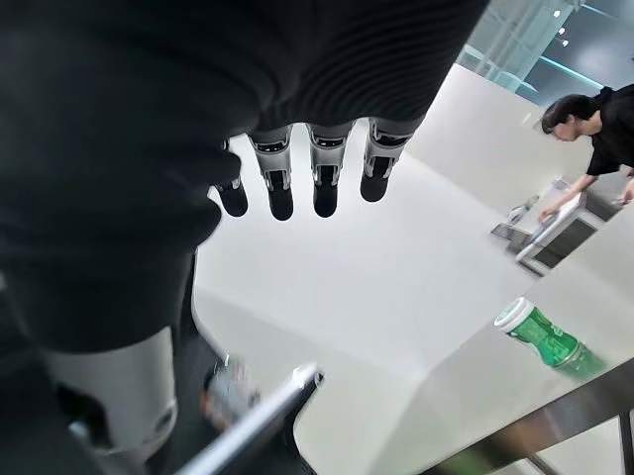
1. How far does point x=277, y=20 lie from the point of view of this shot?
~4.9cm
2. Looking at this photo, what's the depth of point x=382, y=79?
~6.6cm
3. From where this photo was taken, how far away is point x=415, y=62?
~6.4cm
